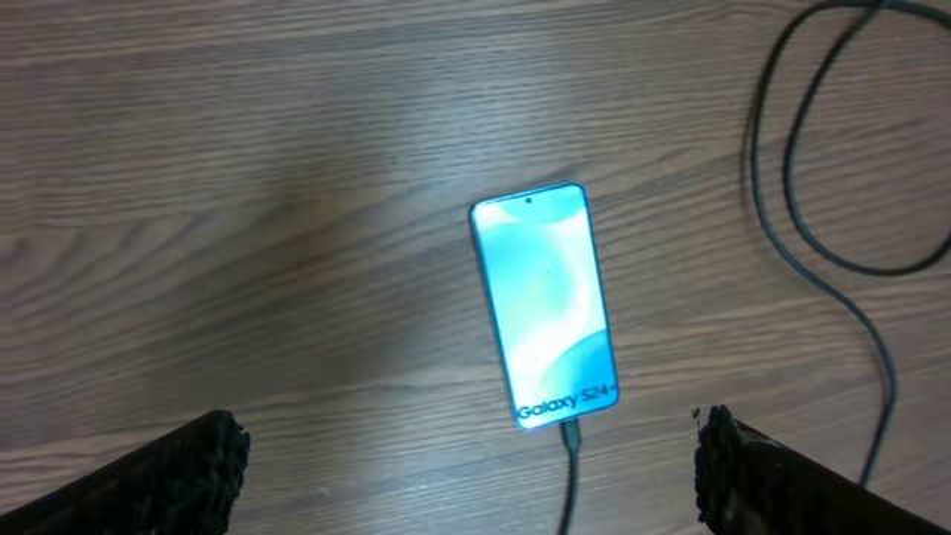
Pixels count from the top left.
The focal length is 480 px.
Right now, the phone near (532, 235) is 22.2 cm from the gripper tips.
